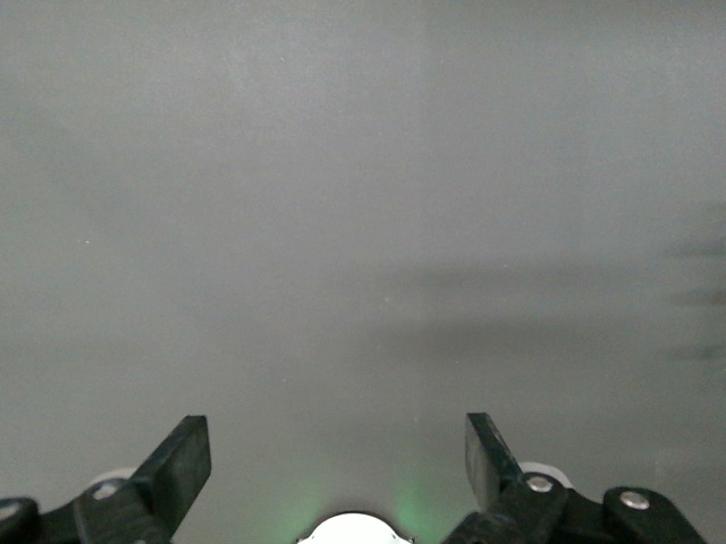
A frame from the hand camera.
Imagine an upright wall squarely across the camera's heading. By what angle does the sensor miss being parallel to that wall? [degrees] approximately 75 degrees
